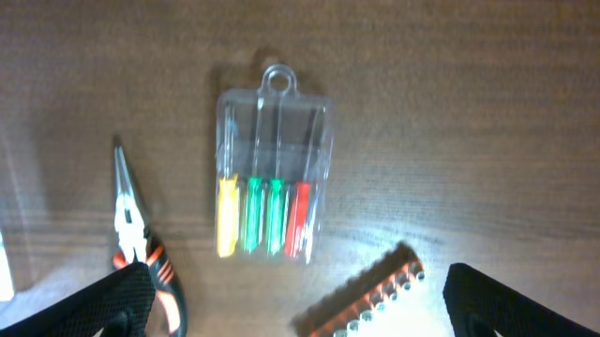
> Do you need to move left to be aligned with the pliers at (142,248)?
yes
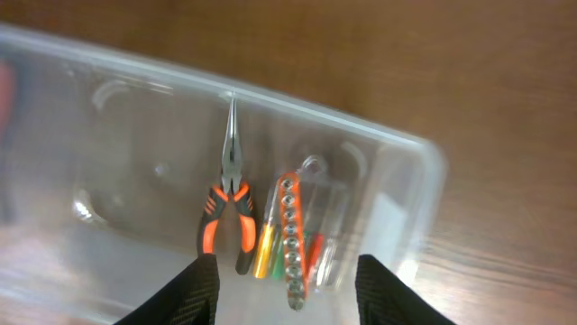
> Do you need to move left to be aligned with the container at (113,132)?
yes
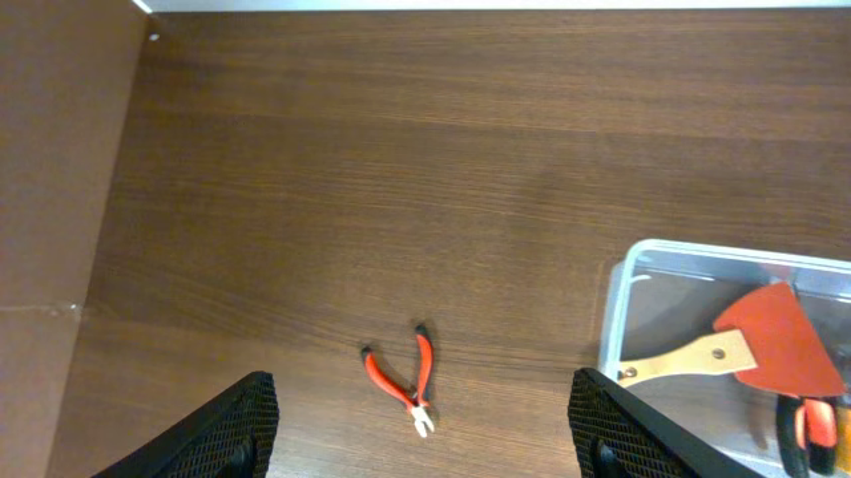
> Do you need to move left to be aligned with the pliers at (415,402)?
yes
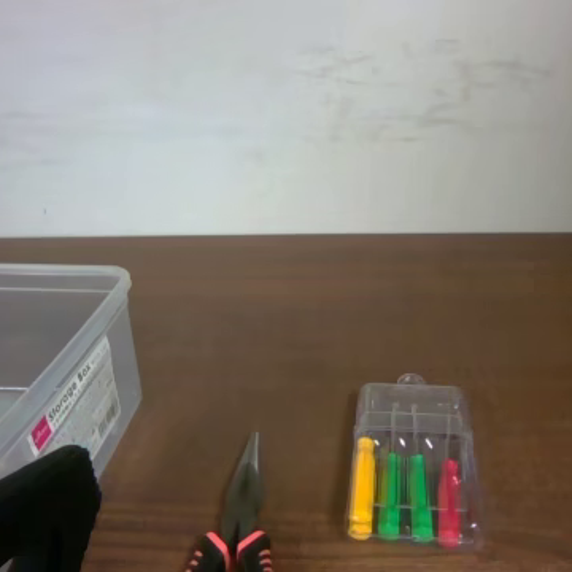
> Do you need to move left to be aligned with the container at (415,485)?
no
